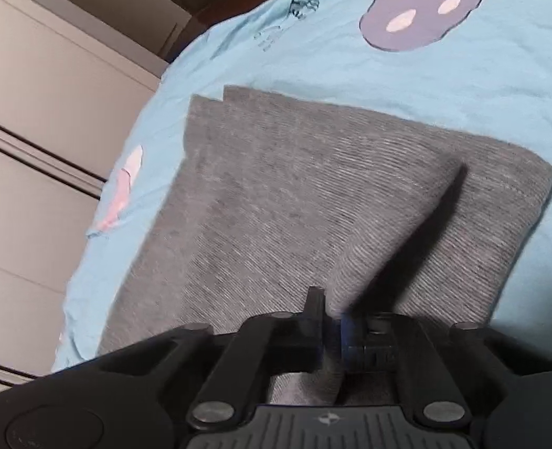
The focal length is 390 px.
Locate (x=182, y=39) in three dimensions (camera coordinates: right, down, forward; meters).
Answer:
(-0.764, -1.423, 2.770)

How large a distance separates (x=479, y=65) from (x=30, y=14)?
144.2 centimetres

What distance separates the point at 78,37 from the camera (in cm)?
113.8

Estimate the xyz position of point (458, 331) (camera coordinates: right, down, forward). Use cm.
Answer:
(4.2, 2.6, 8.3)

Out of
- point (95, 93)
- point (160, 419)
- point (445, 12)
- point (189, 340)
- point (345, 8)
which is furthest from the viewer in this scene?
point (95, 93)

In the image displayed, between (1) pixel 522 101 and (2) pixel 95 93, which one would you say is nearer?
(1) pixel 522 101

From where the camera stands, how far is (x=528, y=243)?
10.5 centimetres

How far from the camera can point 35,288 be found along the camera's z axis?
1.215m

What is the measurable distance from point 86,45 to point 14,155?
1.474 ft

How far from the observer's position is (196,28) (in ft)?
8.760

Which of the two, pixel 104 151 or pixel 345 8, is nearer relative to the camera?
pixel 345 8

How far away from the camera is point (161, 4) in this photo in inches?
107.42

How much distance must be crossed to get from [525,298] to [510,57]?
8.7 cm

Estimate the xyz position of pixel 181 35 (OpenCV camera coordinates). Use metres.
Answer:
(-0.795, -1.492, 2.837)

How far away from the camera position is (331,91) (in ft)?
0.610

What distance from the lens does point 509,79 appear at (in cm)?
11.5

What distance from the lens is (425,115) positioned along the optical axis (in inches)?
5.61

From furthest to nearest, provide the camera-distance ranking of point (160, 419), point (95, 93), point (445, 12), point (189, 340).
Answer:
point (95, 93), point (445, 12), point (189, 340), point (160, 419)

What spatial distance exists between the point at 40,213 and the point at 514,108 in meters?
1.411

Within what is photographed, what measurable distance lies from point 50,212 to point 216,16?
190.3 cm

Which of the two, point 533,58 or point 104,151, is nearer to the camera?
point 533,58

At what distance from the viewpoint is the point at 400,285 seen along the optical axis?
0.393ft

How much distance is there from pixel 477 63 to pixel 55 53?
4.571 ft
